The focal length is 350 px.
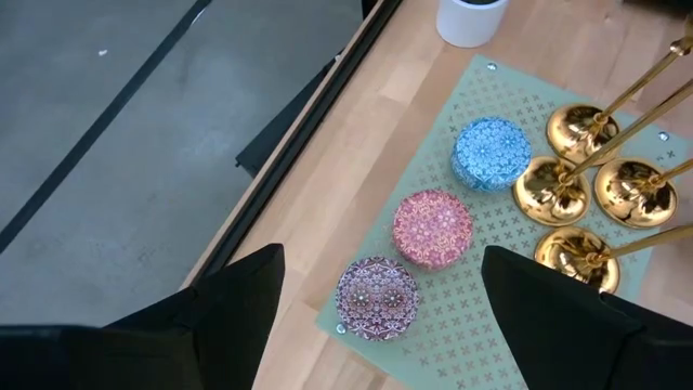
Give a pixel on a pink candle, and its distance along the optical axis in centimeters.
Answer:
(433,225), 27.9 centimeters

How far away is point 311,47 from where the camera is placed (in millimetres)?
1662

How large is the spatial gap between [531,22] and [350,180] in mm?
398

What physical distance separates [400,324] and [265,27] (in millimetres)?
1792

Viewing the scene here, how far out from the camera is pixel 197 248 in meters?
1.372

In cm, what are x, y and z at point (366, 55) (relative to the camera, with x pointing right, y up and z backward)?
(2.7, 22.7, -55.6)

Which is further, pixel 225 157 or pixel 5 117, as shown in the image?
pixel 5 117

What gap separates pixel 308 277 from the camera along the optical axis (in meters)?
0.448

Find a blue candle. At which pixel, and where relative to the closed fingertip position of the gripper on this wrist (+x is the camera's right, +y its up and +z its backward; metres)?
[492,152], offset (0.110, 0.058, -0.186)

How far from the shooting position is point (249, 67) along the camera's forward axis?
5.396 ft

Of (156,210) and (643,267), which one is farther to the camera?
(156,210)

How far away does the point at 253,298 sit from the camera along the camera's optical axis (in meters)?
0.082

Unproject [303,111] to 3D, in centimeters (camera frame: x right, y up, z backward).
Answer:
(-6.9, 13.1, -52.5)

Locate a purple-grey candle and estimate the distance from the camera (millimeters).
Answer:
[377,295], 265 millimeters

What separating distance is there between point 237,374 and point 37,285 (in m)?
1.774

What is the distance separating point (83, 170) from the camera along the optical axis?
4.962 feet

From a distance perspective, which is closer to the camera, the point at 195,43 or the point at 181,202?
the point at 181,202

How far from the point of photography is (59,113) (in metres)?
1.617

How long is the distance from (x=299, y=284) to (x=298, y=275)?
0.011 meters

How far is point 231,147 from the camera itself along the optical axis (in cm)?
151.1
